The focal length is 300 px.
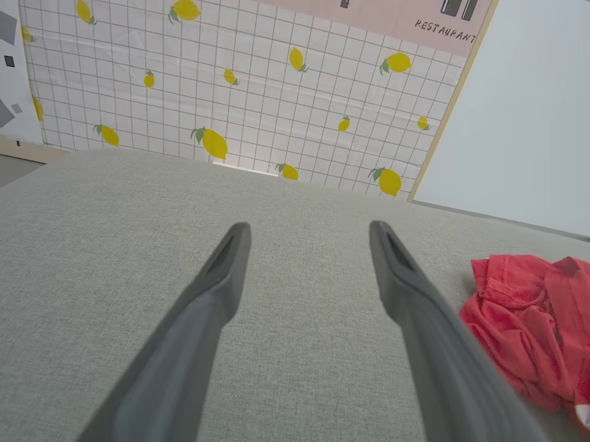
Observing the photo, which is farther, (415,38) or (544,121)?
(544,121)

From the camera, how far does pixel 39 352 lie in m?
0.188

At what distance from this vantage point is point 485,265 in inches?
12.00

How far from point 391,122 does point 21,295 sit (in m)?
0.911

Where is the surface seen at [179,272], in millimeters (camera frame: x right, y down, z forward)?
(-100, 44, 260)

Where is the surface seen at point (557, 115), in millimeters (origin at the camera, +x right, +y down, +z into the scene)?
(919, -369, 998)

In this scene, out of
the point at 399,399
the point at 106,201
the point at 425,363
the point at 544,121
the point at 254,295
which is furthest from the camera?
the point at 544,121

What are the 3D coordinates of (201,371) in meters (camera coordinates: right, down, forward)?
(-0.021, 0.034, 0.069)

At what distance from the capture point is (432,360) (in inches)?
2.49

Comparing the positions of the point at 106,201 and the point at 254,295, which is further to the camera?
the point at 106,201

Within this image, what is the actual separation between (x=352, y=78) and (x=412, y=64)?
0.169 metres

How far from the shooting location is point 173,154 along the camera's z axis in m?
0.979

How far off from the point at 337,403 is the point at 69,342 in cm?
18.1

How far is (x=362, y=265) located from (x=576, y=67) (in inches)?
46.22

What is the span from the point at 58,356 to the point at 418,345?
0.731 feet

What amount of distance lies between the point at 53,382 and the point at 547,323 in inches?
13.26

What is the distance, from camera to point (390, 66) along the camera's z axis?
81.6 cm

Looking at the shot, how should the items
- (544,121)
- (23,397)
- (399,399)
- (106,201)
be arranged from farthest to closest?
(544,121)
(106,201)
(399,399)
(23,397)

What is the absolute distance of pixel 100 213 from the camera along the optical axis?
1.023ft

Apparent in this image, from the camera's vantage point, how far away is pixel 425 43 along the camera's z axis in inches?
30.79

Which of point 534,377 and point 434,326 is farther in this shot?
point 534,377

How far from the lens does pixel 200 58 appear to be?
2.692 feet

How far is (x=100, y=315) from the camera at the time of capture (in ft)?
0.711
